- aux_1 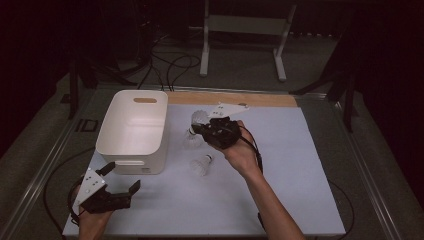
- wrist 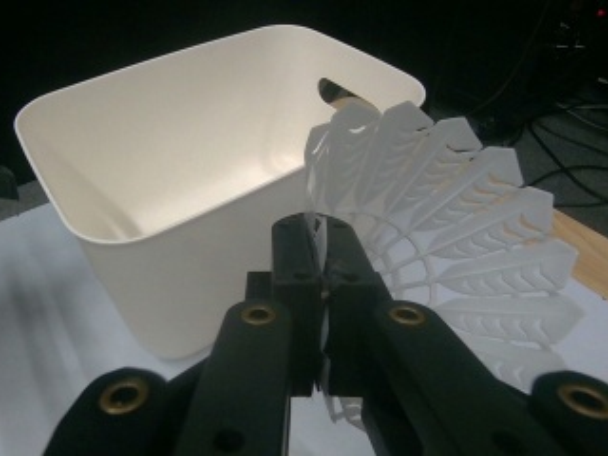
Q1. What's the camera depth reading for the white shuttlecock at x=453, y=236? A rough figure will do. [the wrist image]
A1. About 163 millimeters.

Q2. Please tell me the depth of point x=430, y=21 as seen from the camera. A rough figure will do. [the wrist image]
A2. 1379 millimeters.

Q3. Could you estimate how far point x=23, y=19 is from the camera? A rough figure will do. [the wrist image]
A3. 922 millimeters.

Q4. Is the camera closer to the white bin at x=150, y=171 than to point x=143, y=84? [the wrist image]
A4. No.

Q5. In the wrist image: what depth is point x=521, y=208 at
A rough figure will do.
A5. Maybe 144 millimeters.

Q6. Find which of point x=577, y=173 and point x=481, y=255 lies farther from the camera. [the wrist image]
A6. Farther: point x=577, y=173

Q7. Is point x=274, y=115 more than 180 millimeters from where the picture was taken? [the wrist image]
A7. Yes.

